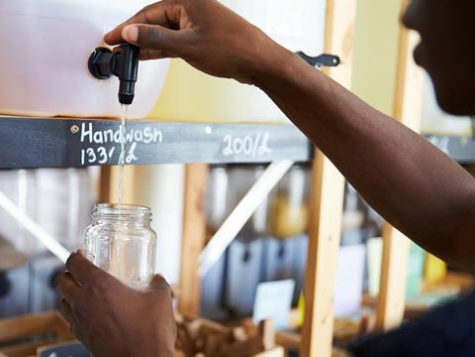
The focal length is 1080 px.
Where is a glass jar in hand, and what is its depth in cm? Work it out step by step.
Position in the image: (123, 243)
Edge pixels: (103, 203), (144, 287)
Apparent size = √((144 - 103)² + (287 - 203)²) = 93 px
Real size ≈ 10.9 cm
Distance from the camera = focal length · real size / apparent size = 1080 · 10.9 / 93 = 126.6 cm
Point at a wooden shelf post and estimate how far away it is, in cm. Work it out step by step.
Position in the image: (192, 237)
Edge pixels: (188, 312), (198, 164)
Apparent size = √((198 - 188)² + (312 - 164)²) = 148 px
Real size ≈ 27.9 cm
Distance from the camera = focal length · real size / apparent size = 1080 · 27.9 / 148 = 203.6 cm
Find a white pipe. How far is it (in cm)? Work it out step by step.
Position in the image: (241, 214)
Edge pixels: (198, 273), (285, 160)
Apparent size = √((285 - 198)² + (273 - 160)²) = 143 px
Real size ≈ 21.7 cm
Distance from the camera = focal length · real size / apparent size = 1080 · 21.7 / 143 = 163.9 cm
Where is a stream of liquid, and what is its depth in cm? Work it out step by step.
Position in the image: (122, 154)
Edge pixels: (120, 205), (124, 104)
Apparent size = √((124 - 120)² + (205 - 104)²) = 101 px
Real size ≈ 12.3 cm
Distance from the camera = focal length · real size / apparent size = 1080 · 12.3 / 101 = 131.5 cm
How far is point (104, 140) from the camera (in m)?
1.32
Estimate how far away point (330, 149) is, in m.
1.39
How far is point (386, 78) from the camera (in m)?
1.93
